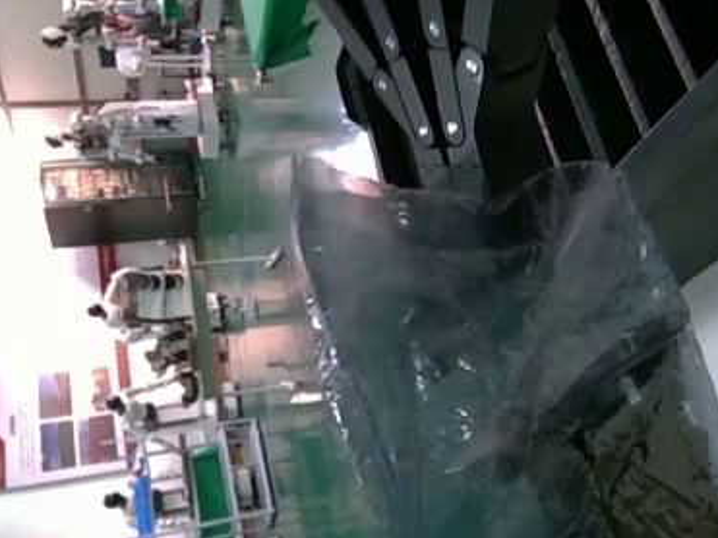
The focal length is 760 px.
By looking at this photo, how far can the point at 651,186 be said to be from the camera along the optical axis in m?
0.365

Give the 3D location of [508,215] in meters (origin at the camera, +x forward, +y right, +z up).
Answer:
(0.216, 0.043, 0.015)

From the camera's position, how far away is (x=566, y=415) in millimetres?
190

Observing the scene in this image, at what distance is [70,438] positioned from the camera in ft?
22.783

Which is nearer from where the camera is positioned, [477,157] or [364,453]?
[364,453]

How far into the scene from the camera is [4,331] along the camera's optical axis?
7239 mm

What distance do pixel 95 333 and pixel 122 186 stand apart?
1.418 metres

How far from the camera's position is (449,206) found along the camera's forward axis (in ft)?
0.713

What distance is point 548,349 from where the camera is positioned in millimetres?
194

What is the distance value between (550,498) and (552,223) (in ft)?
0.248

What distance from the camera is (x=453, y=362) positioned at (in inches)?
7.62

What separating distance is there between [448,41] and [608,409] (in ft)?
0.362

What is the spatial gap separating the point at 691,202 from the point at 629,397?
0.768 feet

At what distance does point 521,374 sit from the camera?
191mm

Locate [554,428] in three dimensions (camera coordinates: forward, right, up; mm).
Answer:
(188, 49, -40)

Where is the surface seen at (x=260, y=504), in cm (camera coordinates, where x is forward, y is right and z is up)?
(577.2, -75.0, -180.1)

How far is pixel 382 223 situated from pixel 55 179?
7.603 m

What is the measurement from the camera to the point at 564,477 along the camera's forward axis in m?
0.185
